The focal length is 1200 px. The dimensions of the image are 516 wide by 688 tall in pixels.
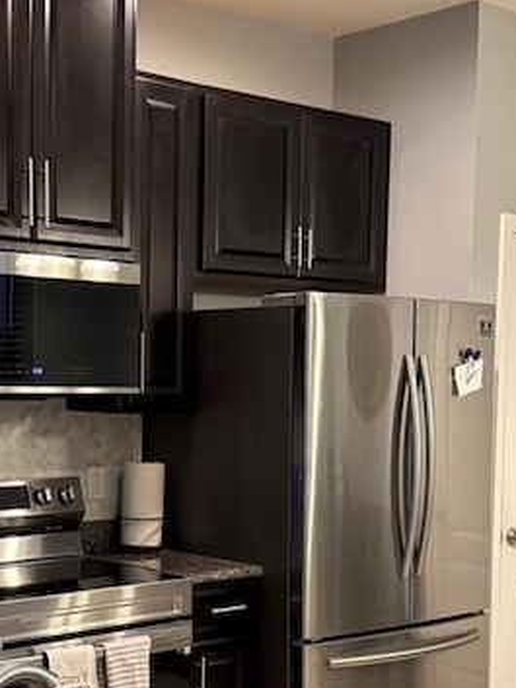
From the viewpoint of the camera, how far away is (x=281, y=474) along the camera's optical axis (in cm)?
359

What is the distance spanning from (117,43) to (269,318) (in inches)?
36.2

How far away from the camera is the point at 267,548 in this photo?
363 centimetres

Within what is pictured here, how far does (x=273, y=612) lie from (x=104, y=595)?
23.7 inches

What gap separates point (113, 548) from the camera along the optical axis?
3.98m

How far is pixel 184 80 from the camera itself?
13.3ft

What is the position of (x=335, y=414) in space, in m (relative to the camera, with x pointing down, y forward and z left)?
(0.21, 3.63, -0.23)

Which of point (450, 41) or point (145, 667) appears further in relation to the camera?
point (450, 41)

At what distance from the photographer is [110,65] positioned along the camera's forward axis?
3599 mm

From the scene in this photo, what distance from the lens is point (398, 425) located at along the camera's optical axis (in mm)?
3784

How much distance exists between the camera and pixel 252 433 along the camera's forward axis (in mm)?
3702

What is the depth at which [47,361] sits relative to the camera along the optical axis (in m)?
3.43

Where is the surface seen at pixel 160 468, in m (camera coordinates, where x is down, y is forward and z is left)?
(0.41, 3.94, 0.32)

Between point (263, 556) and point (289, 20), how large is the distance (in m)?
2.01

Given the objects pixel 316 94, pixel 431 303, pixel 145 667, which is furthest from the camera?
pixel 316 94

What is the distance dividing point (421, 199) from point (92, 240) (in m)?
1.39

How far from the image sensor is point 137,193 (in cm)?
372

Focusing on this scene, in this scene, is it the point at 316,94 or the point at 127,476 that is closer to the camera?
the point at 127,476

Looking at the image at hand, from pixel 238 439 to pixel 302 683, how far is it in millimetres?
770

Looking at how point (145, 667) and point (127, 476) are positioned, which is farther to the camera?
point (127, 476)

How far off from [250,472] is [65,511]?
0.61 meters

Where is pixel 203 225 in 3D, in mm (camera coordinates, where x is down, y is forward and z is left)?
(-382, 3973, 180)

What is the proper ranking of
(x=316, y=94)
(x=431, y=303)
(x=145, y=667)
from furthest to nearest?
1. (x=316, y=94)
2. (x=431, y=303)
3. (x=145, y=667)
